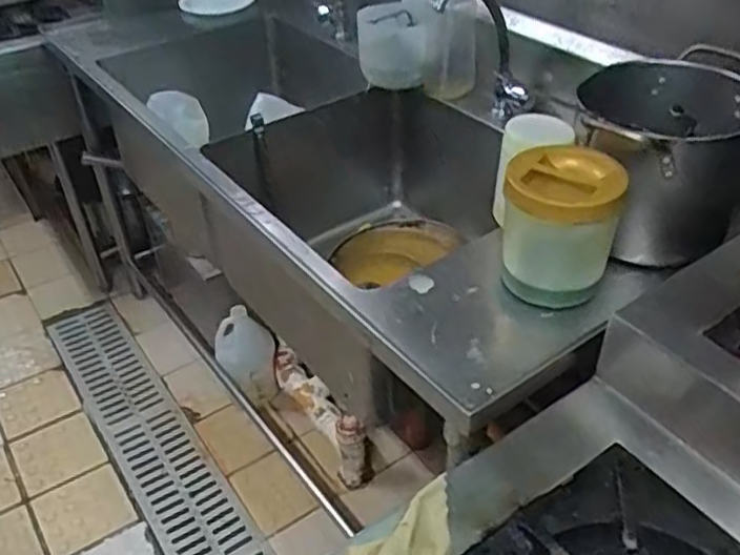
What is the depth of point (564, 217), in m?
0.804
